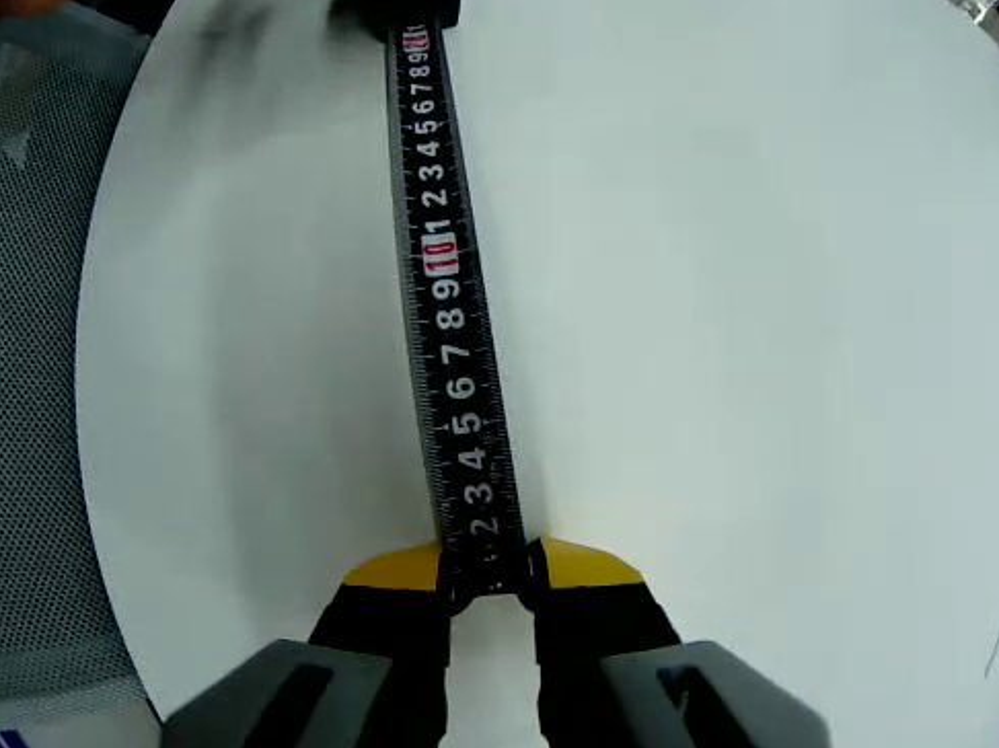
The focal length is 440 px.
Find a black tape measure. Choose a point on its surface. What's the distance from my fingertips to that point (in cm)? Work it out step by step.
Where the fingertips would meet: at (509, 536), depth ≈ 12.5 cm
Black tape measure: at (447, 321), depth ≈ 11.6 cm
Forward = object depth − fingertip depth = 11.6 − 12.5 = -0.9 cm
Right of the fingertips ≈ -1.7 cm
Down from the fingertips ≈ -6.6 cm
Straight-line distance = √(forward² + right² + down²) = √((-0.9)² + (-1.7)² + (-6.6)²) = 6.9 cm
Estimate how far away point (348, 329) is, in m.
0.138
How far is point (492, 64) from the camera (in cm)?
15.3
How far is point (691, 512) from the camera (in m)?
0.125
